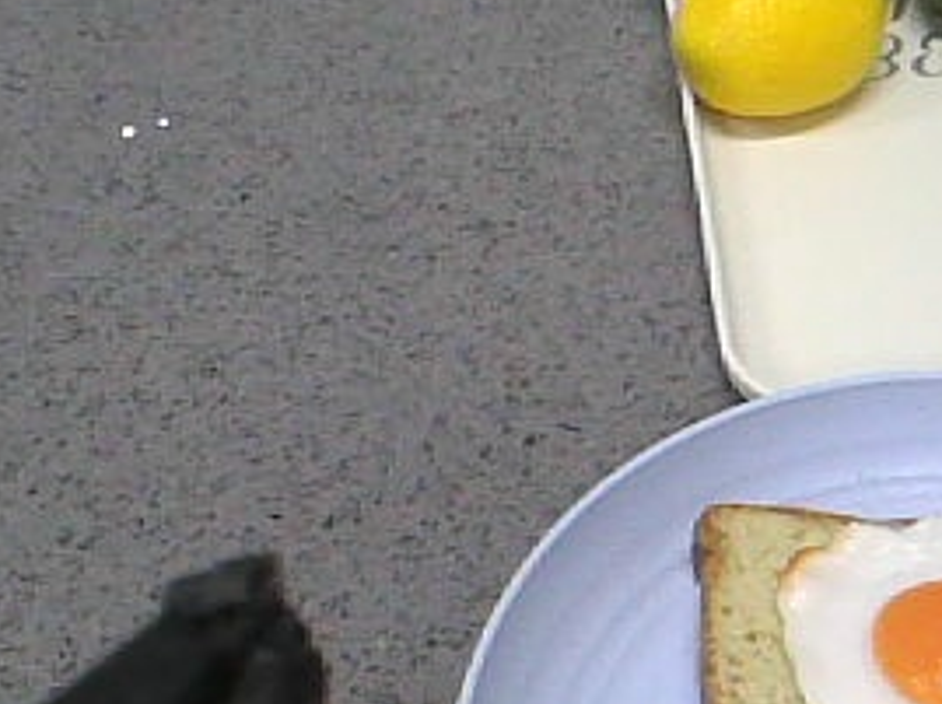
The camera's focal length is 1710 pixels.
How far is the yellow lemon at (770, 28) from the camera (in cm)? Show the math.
Physical size ≈ 6.8 cm
Endpoints: (674, 28), (884, 28)
Size in the image = 884 − 674 = 210 px
Distance = focal length × physical size / size in the image = 1710 × 6.8 / 210 = 55.4 cm
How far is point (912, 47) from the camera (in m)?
0.608
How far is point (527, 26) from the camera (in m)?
0.630
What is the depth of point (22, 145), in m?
0.572
